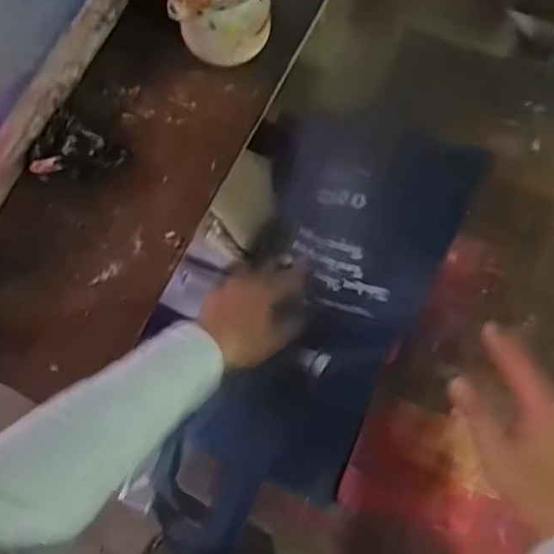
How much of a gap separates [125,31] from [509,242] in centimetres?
62.5

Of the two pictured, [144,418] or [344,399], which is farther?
[344,399]

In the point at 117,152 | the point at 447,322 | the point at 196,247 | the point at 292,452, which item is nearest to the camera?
the point at 292,452

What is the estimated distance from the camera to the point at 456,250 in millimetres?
645

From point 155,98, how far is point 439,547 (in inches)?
23.03

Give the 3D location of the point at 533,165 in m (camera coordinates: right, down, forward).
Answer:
(0.293, -0.128, 0.680)

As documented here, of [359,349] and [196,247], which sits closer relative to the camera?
[359,349]

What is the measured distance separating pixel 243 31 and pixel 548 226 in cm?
40.7

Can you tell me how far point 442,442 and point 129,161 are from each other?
463 mm

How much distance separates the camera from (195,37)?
0.663 metres

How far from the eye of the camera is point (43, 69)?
2.233 feet

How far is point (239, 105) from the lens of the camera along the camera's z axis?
0.713 metres

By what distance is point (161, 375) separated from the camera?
0.479m

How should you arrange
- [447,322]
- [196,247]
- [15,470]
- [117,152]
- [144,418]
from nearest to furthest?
[15,470] < [144,418] < [447,322] < [117,152] < [196,247]

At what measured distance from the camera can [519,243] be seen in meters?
0.659

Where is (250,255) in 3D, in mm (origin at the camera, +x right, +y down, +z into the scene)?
(-35, -28, 768)

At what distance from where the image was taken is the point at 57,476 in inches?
16.72

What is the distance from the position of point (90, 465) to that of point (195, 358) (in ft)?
0.373

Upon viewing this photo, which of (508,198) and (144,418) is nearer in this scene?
(144,418)

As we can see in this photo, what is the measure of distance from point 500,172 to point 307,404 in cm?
35.0

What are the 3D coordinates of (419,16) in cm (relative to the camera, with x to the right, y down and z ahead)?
(37.0, -67.8, 153.5)

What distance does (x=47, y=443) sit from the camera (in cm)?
42.6

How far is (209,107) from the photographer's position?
71.7 centimetres
